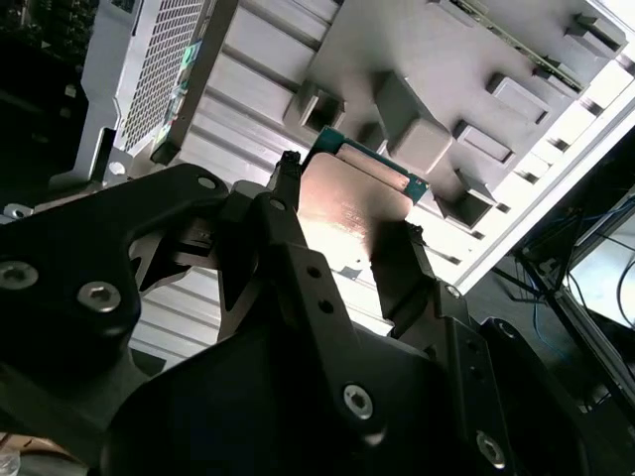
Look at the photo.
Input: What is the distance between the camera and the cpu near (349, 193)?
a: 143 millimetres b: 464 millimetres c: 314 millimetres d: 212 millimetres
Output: a
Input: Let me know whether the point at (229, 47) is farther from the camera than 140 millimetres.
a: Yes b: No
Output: a
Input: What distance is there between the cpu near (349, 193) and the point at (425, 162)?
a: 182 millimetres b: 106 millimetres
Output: b
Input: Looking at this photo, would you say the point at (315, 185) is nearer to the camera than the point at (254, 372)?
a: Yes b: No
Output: b
